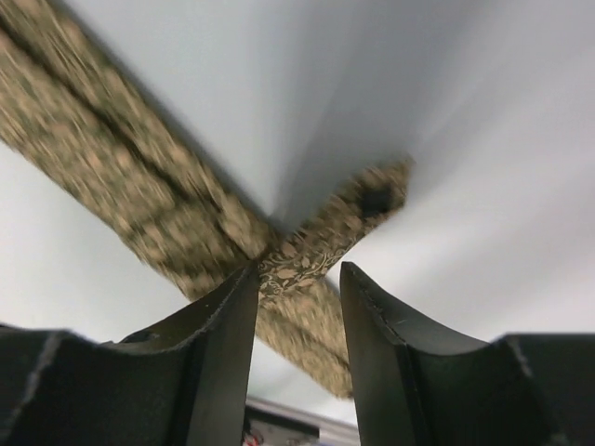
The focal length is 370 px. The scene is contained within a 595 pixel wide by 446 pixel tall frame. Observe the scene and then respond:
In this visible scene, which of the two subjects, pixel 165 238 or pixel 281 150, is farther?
pixel 165 238

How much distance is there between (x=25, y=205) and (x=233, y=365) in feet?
0.489

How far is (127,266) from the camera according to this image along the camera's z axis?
204 millimetres

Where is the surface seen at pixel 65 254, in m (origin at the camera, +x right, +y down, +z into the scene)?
(-0.130, 0.020, 0.202)

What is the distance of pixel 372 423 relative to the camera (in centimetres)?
8.4

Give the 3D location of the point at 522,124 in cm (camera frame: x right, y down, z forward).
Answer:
(7.6, -3.2, 12.2)

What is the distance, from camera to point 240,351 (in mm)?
105

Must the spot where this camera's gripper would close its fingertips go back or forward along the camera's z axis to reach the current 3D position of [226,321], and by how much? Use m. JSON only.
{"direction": "back", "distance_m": 0.063}

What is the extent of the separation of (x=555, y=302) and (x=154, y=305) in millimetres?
229

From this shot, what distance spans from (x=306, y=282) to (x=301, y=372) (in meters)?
0.135

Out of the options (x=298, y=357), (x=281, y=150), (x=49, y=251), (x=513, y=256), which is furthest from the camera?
(x=298, y=357)

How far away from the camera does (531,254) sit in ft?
0.535

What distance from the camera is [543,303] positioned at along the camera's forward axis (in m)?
0.186

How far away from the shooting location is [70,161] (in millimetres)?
142

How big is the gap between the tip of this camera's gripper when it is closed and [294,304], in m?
0.052

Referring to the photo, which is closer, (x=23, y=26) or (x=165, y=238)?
(x=23, y=26)

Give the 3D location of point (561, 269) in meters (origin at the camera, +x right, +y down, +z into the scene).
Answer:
(0.123, 0.024, 0.168)

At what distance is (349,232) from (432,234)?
0.134 feet

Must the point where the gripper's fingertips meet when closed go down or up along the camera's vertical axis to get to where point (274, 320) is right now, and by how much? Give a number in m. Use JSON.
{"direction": "down", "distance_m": 0.041}

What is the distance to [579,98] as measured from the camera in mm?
114

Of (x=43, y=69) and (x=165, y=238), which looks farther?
(x=165, y=238)

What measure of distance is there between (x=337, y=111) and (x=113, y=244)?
0.139m

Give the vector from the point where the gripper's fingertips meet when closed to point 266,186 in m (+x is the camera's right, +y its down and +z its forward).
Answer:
(-0.012, -0.030, 0.003)

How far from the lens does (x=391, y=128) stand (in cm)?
12.9

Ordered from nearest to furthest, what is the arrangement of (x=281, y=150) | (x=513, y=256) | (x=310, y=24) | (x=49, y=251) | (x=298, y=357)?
1. (x=310, y=24)
2. (x=281, y=150)
3. (x=513, y=256)
4. (x=49, y=251)
5. (x=298, y=357)

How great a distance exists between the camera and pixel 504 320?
199mm

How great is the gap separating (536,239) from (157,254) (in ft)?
0.563
